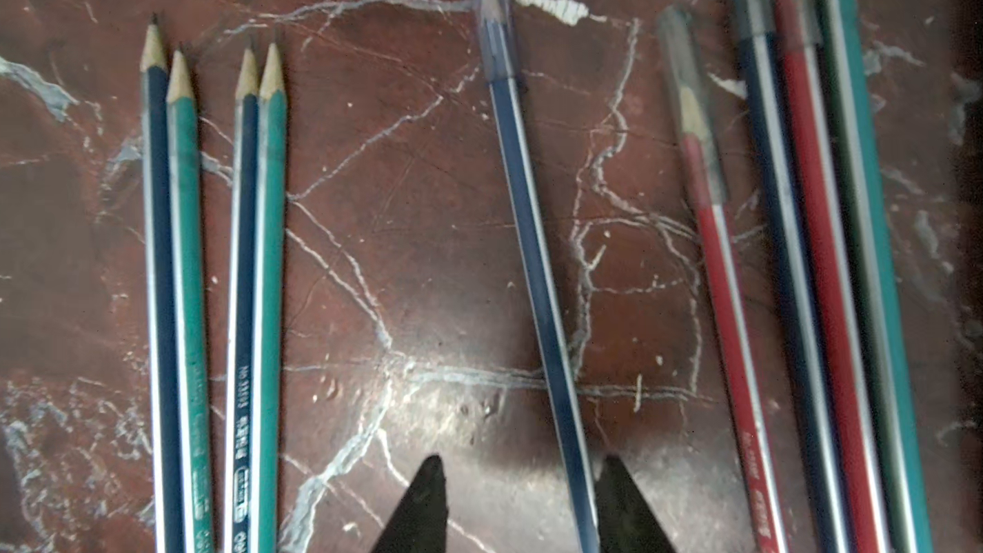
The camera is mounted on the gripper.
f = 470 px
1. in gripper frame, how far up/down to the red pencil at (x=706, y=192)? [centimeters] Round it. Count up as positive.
4
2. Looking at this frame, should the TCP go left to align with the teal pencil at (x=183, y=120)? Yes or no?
yes
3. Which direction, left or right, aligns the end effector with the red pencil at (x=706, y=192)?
right
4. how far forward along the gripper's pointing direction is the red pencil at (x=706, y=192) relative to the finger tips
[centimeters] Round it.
4
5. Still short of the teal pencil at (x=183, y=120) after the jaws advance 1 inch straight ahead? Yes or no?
yes
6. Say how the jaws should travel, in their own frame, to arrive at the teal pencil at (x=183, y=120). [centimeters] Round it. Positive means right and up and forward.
-10, 5, 7
